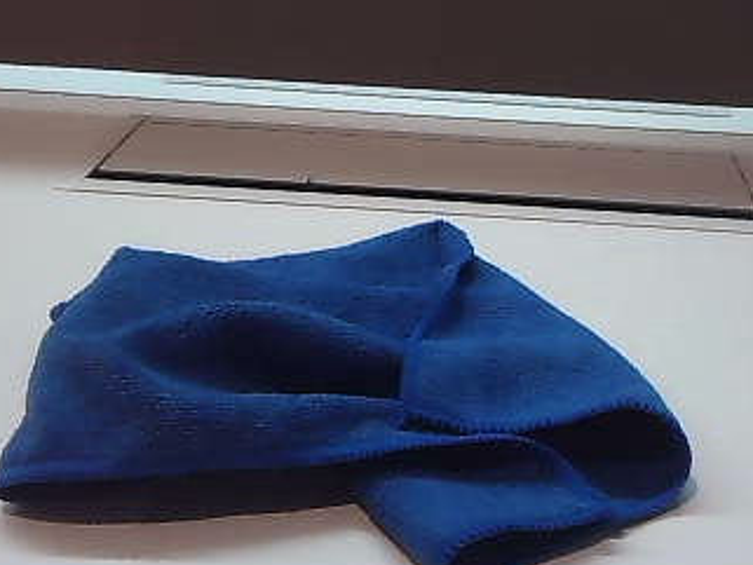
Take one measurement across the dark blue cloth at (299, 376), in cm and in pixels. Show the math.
Real span ≈ 22.6 cm
Opposite edges: (52, 325), (688, 458)
Span in the image = sqrt((688 - 52)^2 + (458 - 325)^2) = 650 px
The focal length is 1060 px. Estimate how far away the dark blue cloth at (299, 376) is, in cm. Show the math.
Depth = focal length * real span / span in the image = 1060 * 22.6 / 650 = 36.9 cm
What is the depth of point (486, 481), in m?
0.35
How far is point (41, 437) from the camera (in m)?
0.34
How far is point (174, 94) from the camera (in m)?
0.71
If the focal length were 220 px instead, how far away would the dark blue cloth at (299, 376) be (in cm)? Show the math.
Depth = focal length * real span / span in the image = 220 * 22.6 / 650 = 7.6 cm
